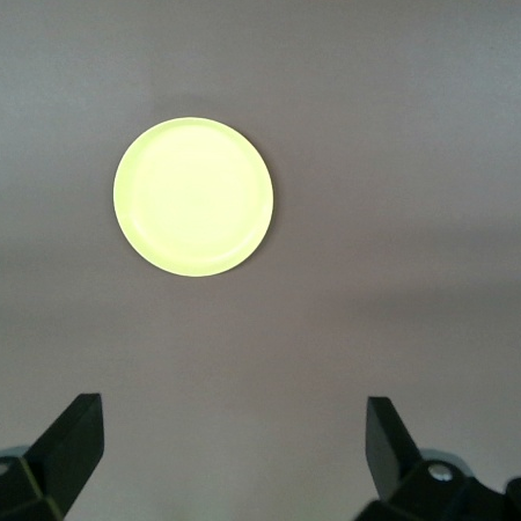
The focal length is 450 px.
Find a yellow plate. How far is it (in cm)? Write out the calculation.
Pixel: (192, 182)
Endpoints: (114, 197), (272, 197)
Apparent size = 272 − 114 = 158 px
Actual size ≈ 18.4 cm
Depth = focal length × actual size / apparent size = 450 × 18.4 / 158 = 52.4 cm
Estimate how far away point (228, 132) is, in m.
0.51
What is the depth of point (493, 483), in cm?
61.5
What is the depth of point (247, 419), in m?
0.60
